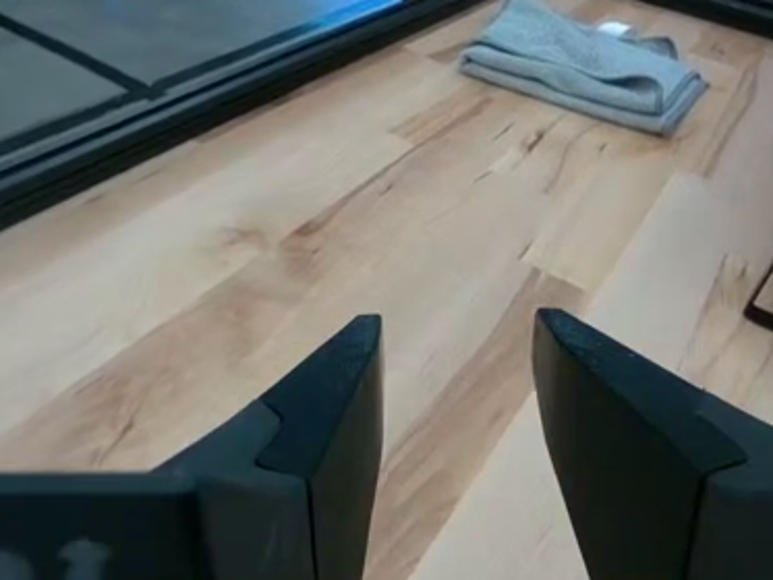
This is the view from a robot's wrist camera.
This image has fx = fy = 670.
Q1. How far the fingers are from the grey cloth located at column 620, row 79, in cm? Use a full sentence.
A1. The gap from the gripper tips to the grey cloth located at column 620, row 79 is around 39.8 cm.

